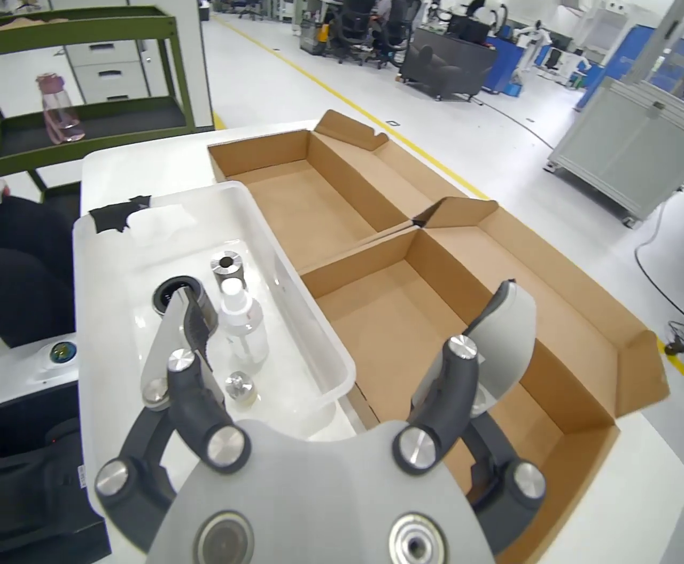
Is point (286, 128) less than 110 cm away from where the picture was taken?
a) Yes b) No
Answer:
a
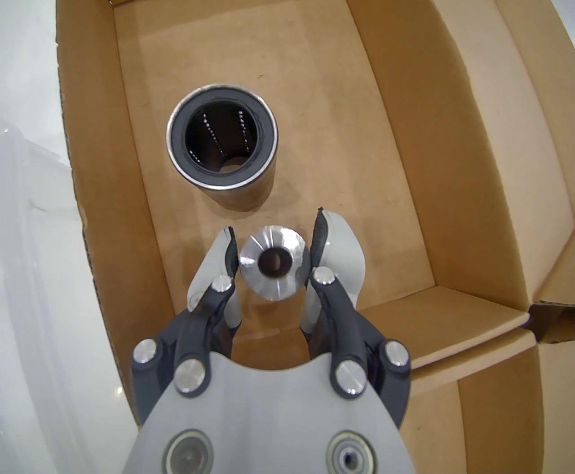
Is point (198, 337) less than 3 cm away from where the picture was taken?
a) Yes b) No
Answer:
b
